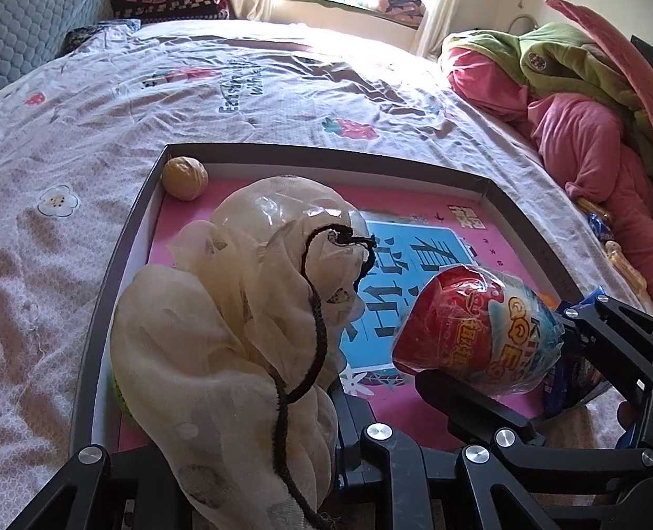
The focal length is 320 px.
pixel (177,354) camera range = 0.066 m.
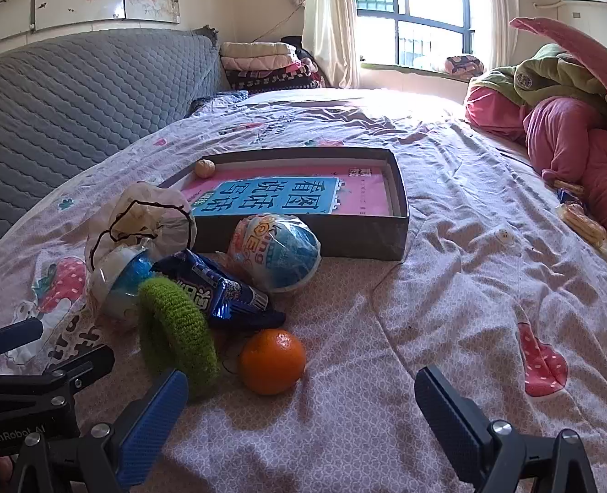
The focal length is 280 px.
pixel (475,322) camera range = 0.155 m.
